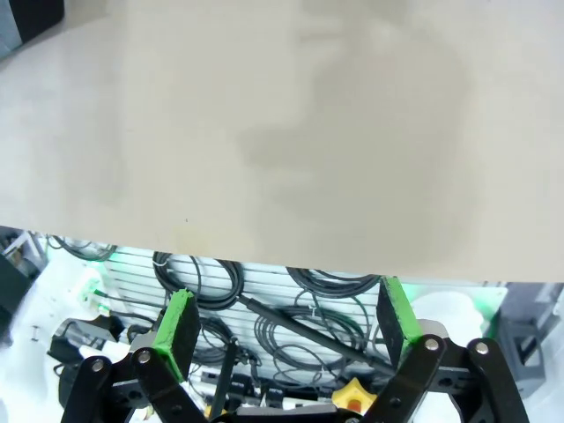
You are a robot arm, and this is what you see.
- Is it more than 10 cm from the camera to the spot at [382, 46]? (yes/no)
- Yes.
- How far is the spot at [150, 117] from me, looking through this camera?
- 27.4 cm.
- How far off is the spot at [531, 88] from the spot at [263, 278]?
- 49.9 cm.
